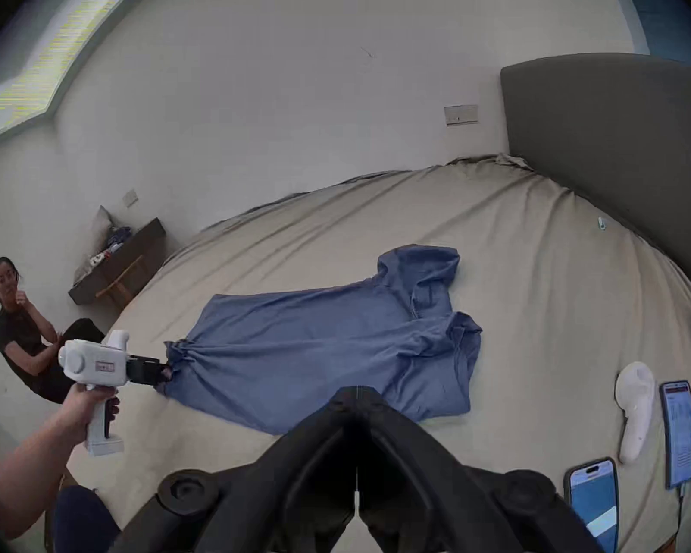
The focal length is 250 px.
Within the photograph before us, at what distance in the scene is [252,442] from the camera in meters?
0.283

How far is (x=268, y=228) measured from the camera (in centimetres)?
97.0

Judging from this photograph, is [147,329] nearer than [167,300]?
Yes

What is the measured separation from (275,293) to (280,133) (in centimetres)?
98.2

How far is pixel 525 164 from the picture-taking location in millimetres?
861

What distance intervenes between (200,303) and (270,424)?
0.498m

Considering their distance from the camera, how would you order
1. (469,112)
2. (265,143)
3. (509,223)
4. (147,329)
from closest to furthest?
(509,223)
(147,329)
(469,112)
(265,143)

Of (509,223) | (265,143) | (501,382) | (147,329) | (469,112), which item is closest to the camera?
(501,382)

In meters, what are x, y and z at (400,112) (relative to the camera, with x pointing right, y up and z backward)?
(0.261, 0.809, -1.021)

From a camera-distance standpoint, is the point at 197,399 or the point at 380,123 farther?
the point at 380,123

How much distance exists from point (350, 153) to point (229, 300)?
96.0cm

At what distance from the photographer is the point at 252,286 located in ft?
2.060

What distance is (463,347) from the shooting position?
306mm

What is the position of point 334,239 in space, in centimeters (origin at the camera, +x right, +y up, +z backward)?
(-3.3, 10.7, -70.7)

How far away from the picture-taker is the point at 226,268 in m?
0.780

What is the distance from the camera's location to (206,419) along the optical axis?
1.079 feet

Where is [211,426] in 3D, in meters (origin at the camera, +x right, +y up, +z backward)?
(-0.224, -0.242, -0.316)

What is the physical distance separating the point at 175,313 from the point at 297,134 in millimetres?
1008

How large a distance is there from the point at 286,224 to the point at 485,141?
109.9cm

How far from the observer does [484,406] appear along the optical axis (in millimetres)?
241

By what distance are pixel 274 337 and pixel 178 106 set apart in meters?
1.498

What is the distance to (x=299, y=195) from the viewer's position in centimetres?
131.2

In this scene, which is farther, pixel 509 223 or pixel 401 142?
pixel 401 142
